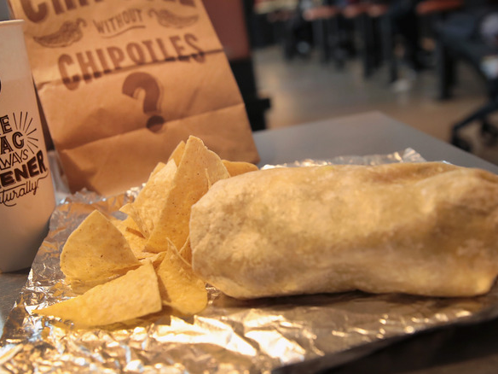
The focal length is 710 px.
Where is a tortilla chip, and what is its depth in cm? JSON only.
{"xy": [112, 300], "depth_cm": 41.4}
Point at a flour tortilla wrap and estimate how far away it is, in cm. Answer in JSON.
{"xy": [354, 231], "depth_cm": 37.5}
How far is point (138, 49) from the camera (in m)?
0.655
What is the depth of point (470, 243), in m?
0.364
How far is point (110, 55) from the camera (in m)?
0.644
